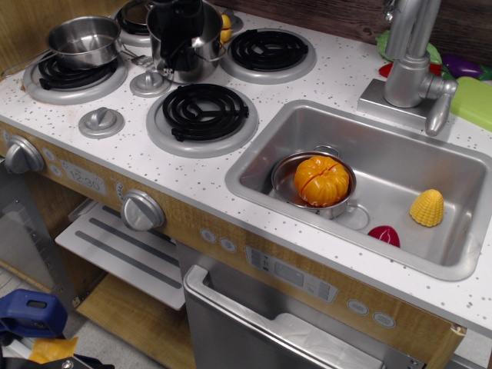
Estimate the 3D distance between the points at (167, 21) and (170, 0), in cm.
2.5
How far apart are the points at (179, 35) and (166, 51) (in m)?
0.022
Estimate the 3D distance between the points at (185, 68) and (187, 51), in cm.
2.0
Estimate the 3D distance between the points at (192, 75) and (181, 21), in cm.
8.2
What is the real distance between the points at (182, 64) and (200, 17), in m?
0.061
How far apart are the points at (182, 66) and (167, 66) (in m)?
0.040
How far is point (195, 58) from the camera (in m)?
0.578
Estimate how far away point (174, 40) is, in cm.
52.2
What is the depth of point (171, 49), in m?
0.521
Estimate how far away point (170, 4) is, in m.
0.483
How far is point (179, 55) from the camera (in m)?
0.515
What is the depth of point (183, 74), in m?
0.571
